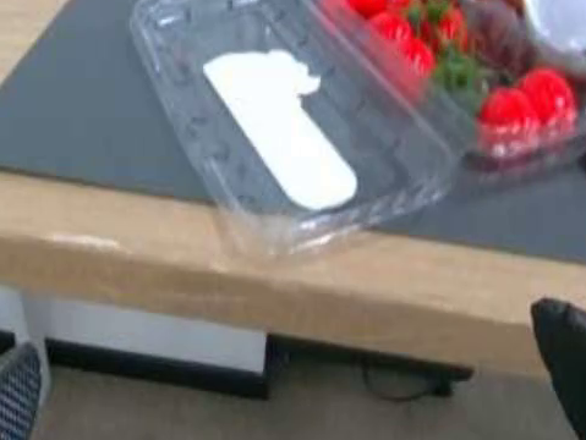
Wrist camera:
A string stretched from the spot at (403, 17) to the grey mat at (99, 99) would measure 170 millimetres.
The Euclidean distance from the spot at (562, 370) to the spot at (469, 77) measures 229 millimetres.
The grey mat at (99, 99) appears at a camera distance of 297 millimetres.
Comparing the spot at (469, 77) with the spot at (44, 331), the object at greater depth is the spot at (44, 331).
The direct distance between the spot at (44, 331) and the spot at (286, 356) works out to 487 millimetres.
